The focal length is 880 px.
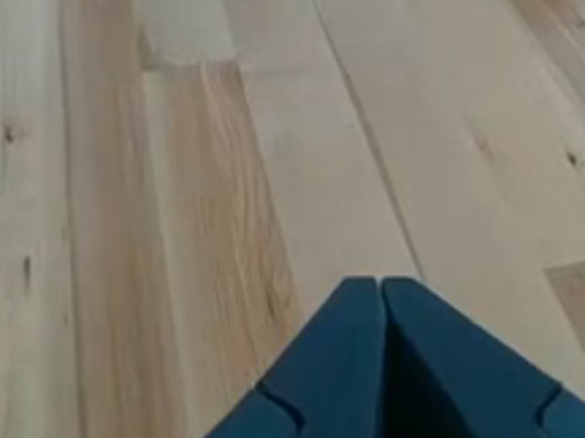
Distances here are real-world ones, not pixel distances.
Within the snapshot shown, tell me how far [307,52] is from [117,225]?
13.0cm

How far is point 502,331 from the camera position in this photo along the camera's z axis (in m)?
0.306

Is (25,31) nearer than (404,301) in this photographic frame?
No

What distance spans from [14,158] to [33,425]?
0.129 meters

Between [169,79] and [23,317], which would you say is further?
[169,79]

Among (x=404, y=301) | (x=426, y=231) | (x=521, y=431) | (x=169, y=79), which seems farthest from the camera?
(x=169, y=79)

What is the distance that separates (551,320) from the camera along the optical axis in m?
0.308

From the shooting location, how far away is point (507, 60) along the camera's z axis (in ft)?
1.328

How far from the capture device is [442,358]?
0.083 meters

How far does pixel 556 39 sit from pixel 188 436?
0.257 meters

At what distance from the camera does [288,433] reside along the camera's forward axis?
68mm

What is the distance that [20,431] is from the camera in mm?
287

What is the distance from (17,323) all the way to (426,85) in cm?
20.2

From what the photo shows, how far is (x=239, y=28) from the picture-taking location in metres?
0.428

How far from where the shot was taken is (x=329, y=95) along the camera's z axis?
391mm

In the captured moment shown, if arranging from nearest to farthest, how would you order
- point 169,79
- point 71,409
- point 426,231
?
1. point 71,409
2. point 426,231
3. point 169,79

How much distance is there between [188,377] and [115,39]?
19.5cm

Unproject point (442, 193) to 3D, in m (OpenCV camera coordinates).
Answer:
(0.060, -0.011, 0.349)

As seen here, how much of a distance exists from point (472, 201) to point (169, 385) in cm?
13.8

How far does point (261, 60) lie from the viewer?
1.342 ft

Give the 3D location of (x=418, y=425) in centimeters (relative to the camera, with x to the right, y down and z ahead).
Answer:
(1.2, 2.0, 8.4)

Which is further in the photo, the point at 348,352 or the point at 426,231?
the point at 426,231

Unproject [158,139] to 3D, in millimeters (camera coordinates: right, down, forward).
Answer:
(-57, -35, 377)
